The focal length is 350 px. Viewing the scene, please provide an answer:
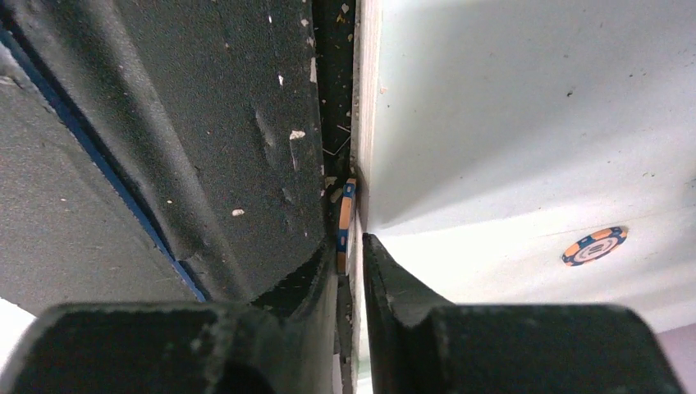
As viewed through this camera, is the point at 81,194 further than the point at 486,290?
No

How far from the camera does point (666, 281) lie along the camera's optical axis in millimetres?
339

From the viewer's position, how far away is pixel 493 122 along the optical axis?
122 mm

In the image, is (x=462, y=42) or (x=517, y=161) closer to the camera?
(x=462, y=42)

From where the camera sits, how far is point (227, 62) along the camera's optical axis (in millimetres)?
84

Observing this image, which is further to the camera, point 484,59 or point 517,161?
point 517,161

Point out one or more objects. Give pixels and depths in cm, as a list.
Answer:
- table (509, 98): 11.6 cm
- black rail (205, 123): 9.5 cm

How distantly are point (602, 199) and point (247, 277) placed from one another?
0.601 feet

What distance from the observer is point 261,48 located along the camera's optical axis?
0.274 ft

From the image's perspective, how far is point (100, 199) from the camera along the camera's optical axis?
0.336ft

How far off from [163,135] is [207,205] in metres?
0.03

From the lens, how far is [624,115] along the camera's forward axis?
135 mm

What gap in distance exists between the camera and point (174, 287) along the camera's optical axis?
5.77 inches

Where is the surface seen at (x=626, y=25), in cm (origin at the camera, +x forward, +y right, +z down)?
(10.4, 8.2, -5.1)

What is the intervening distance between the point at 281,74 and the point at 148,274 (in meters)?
0.10

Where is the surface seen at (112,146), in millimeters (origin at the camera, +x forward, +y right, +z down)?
(93, -64, -14)

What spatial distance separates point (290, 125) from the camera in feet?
0.34
